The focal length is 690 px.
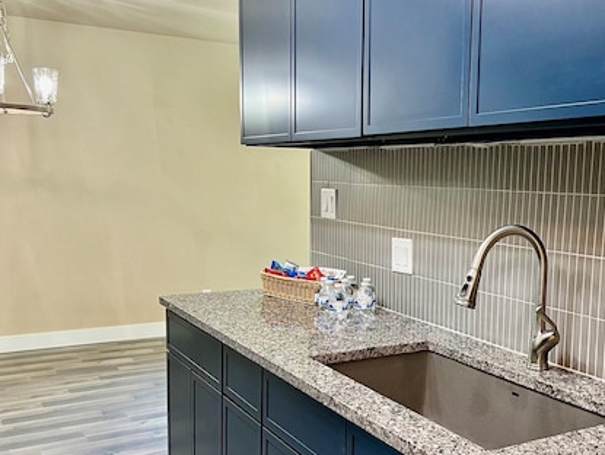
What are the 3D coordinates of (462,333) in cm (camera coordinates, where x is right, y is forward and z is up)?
(51, 213, -33)

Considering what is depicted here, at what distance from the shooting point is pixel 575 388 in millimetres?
1576

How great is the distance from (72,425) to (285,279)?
190cm

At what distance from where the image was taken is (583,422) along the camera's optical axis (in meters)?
1.51

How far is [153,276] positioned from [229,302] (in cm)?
336

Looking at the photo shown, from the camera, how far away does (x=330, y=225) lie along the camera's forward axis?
9.61 ft

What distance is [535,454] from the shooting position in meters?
1.21

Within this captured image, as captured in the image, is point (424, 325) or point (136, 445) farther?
point (136, 445)

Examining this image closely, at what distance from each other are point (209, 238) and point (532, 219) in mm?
4520

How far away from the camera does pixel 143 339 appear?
591 centimetres

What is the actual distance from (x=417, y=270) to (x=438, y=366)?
0.43 meters

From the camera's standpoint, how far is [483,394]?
1844mm

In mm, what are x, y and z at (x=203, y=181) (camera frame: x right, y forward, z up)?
(-846, 6087, 390)

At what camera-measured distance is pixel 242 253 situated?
20.6 ft

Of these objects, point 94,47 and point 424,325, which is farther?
point 94,47

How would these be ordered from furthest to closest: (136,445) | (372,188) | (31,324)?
(31,324), (136,445), (372,188)

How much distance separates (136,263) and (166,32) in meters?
1.87

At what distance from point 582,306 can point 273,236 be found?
483 cm

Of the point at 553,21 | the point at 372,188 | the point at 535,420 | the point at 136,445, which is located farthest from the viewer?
the point at 136,445

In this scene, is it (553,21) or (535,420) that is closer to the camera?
(553,21)

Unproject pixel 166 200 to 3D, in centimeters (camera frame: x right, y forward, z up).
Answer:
(-113, 595, 22)

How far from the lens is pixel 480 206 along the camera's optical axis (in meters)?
2.06

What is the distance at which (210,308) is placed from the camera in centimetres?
259
